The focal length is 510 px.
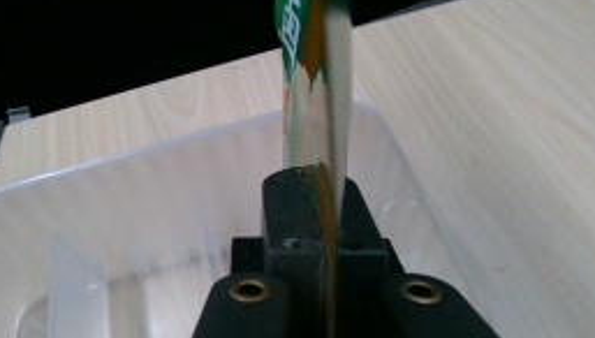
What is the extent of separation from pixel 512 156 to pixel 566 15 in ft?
0.52

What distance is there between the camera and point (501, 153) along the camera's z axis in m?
0.34

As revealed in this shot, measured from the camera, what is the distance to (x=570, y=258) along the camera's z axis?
28.9 centimetres

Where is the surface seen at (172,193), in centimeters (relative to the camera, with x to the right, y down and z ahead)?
(-6.6, 1.3, 26.2)

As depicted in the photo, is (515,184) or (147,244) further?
(515,184)

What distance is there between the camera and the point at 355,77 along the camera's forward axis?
39.3cm

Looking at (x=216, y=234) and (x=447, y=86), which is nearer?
(x=216, y=234)

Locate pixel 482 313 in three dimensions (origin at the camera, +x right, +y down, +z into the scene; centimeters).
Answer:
(9.7, 7.6, 27.3)

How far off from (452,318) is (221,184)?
0.21 m

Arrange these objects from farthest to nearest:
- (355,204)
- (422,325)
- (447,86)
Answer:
(447,86)
(355,204)
(422,325)

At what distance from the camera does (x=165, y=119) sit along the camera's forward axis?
0.38 m

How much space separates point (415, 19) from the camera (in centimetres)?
42.8

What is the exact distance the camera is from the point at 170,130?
0.37m

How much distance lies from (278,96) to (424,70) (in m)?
0.11

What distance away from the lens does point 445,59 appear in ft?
1.30

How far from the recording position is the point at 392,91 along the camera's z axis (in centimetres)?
37.9

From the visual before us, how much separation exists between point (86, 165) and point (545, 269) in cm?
24.8

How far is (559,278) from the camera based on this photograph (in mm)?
282

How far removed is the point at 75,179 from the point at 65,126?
16.9 cm

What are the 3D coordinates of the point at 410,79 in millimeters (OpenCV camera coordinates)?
(84, -67, 384)

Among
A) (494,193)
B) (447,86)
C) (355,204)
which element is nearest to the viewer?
(355,204)

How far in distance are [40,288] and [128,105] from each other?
6.42 inches
